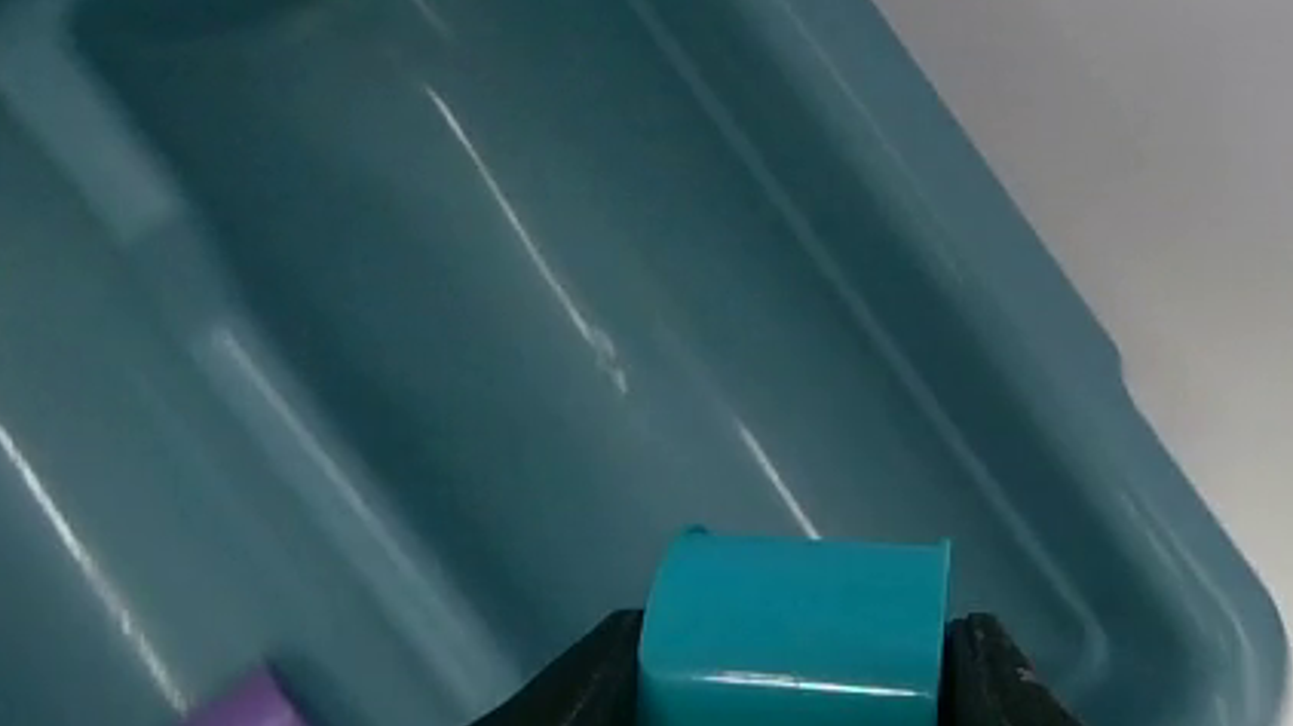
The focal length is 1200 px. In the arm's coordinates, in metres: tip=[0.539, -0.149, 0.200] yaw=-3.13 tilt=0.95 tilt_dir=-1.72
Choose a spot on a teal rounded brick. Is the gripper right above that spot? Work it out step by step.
Teal rounded brick: pixel (788, 699)
Spot straight below the gripper: (783, 641)
Gap right in the picture ≈ -0.004 m
Gap up in the picture ≈ -0.004 m
Picture right, in the arm's axes = (cos(yaw), sin(yaw)) = (cos(-3.13), sin(-3.13)) = (-1.000, -0.012)
Picture up, in the arm's axes = (-sin(yaw), cos(yaw)) = (0.012, -1.000)
Move = gap right × picture right + gap up × picture up = -0.004 × (-1.000, -0.012) + (-0.004) × (0.012, -1.000) = (0.004, 0.004) m
Target = tip + move = (0.539, -0.149) + (0.004, 0.004) = (0.543, -0.145) m
Length of the move = √(0.004² + 0.004²) = 0.006 m
Lined up (within 0.02 m)? 0.006 < 0.02, so yes
